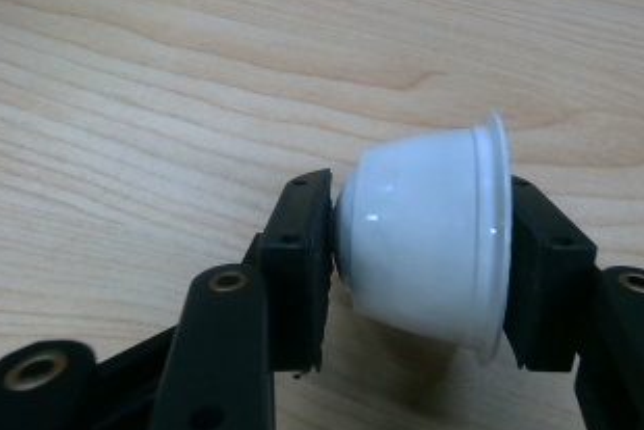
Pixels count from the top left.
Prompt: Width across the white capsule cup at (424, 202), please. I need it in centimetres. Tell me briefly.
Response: The real-world width of the white capsule cup at (424, 202) is close to 3.1 cm.

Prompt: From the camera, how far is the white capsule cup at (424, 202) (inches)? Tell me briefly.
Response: Looking through the camera, the white capsule cup at (424, 202) is about 3.2 in away.

